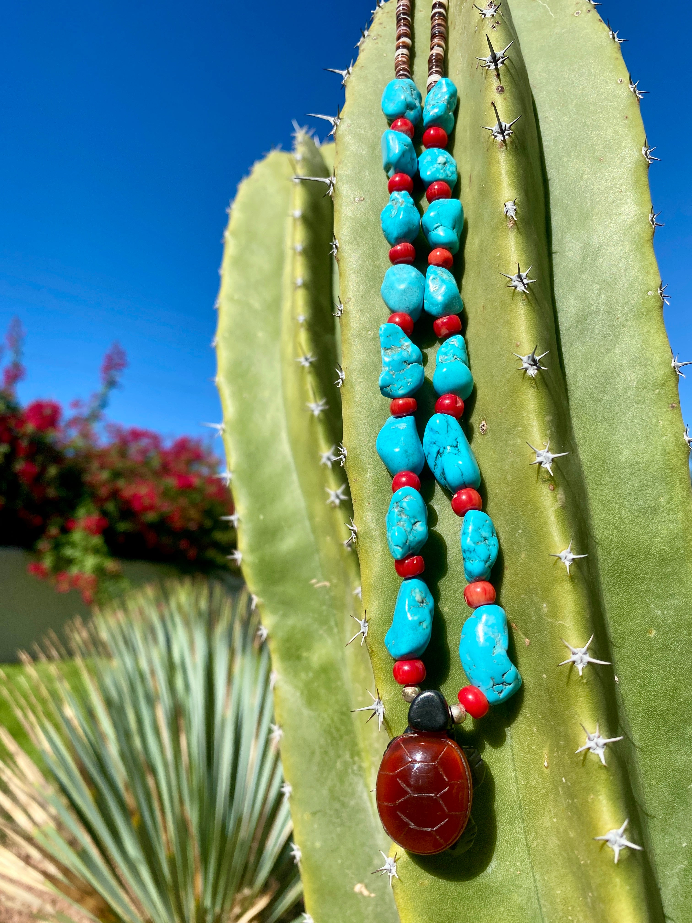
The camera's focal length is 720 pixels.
Is the amber turtle shell pendant @ (425,782)'s width under 1.6cm? Answer yes or no.

No.

So how long's the amber turtle shell pendant @ (425,782), in cm? No need to be exact.

5

Estimate the true distance between the amber turtle shell pendant @ (425,782) and the blue turquoise stone @ (488,654). Measure in cm. No need to be exact.

4

Compute the real length of the blue turquoise stone @ (488,654). Measure in cm. No need to be exact.

3

